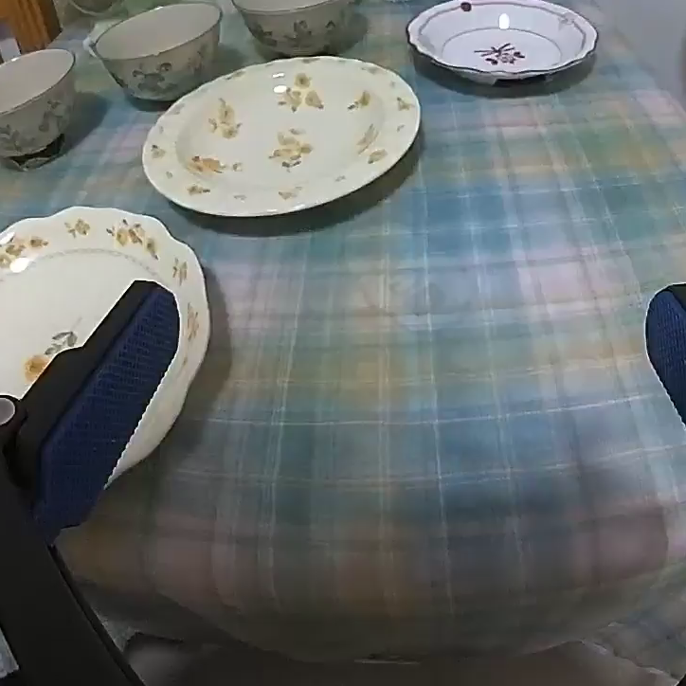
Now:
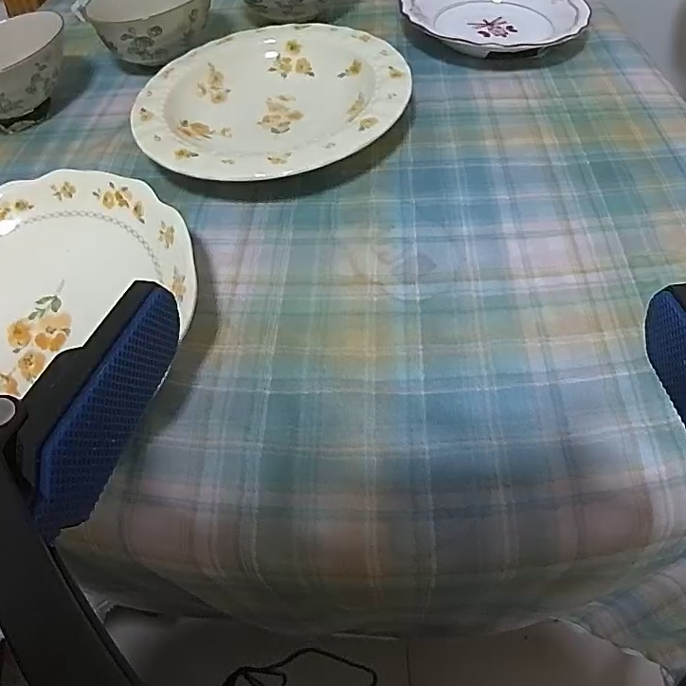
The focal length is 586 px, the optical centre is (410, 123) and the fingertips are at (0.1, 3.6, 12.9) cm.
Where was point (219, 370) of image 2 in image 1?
[234, 404]
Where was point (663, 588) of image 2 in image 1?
out of view
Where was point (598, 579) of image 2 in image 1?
[618, 601]
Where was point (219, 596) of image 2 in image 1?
[238, 624]
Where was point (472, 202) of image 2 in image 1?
[483, 231]
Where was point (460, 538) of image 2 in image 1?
[476, 565]
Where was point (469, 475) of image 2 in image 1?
[483, 503]
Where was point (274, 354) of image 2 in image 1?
[288, 388]
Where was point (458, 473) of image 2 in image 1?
[472, 501]
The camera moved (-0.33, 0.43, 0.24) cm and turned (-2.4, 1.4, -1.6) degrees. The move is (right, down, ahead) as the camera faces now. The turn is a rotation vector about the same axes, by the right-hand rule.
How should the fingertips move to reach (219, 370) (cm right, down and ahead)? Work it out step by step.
In image 1: (234, 404)
Lens distortion: too large to triangulate
Depth by eye ≈ 26.1 cm
Right of the camera ≈ -9.5 cm
Down from the camera ≈ 12.3 cm
From the fingertips = (right, down, depth) − fingertips = (-9.5, 12.3, 26.1) − (0.1, 3.6, 12.9) = (-9.6, 8.7, 13.2) cm
Between the fingers? no
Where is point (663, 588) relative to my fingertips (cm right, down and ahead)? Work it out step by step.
In image 1: out of view, so can't triangulate
Depth by eye ≈ 20.1 cm
Right of the camera ≈ 12.6 cm
Down from the camera ≈ 23.2 cm
From the fingertips = (right, down, depth) − fingertips = (12.6, 23.2, 20.1) − (0.1, 3.6, 12.9) = (12.5, 19.6, 7.2) cm
Between the fingers? no
